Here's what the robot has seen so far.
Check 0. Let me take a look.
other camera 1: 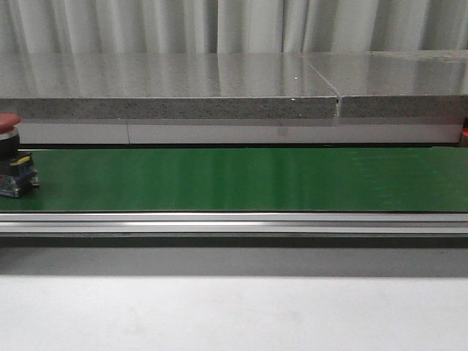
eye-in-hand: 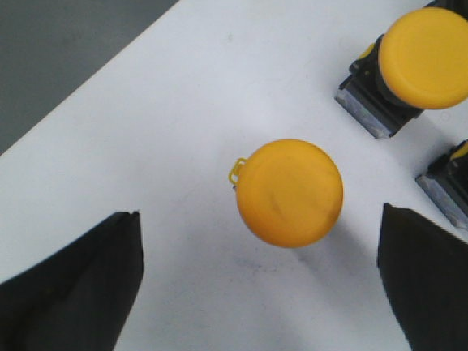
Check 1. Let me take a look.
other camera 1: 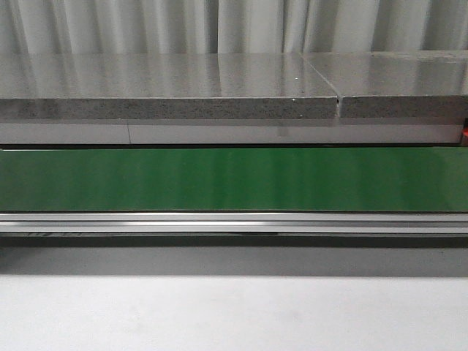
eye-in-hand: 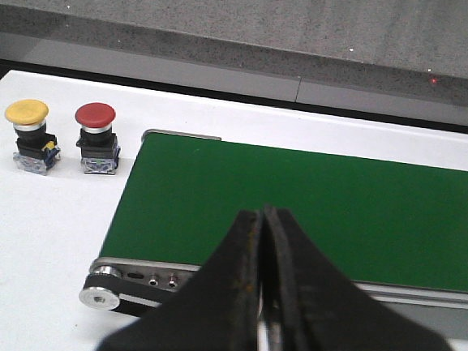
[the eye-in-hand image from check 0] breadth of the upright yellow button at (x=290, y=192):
4 centimeters
